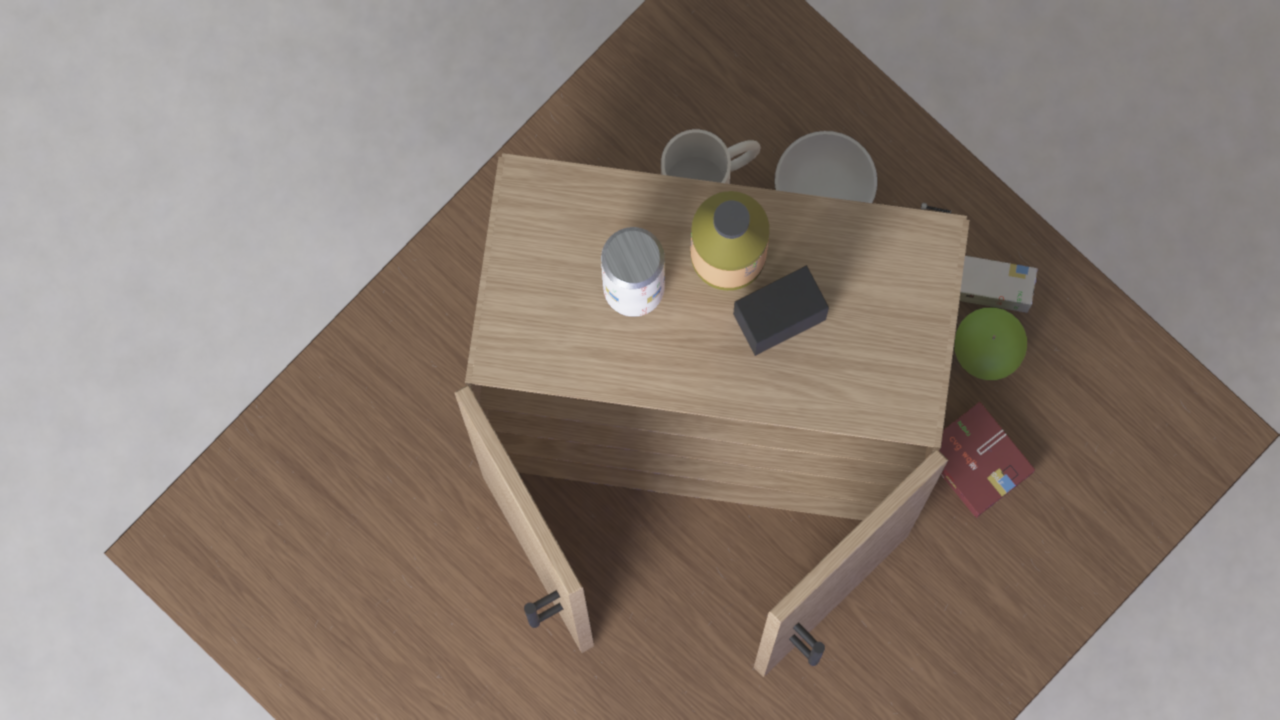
### How wide is the box located at (780, 310), for grasping purposes?
0.05 m

### How far are the box located at (780, 310) and the can located at (633, 271) from each other?
0.14 m

### Measure the box located at (780, 310) for me, longest side.
0.07 m

### If I'm looking through this camera, how far away is the can located at (633, 271)?
3.14 m

### Given the box located at (780, 310) and the bowl located at (827, 168), return the one farther from the camera.
the bowl

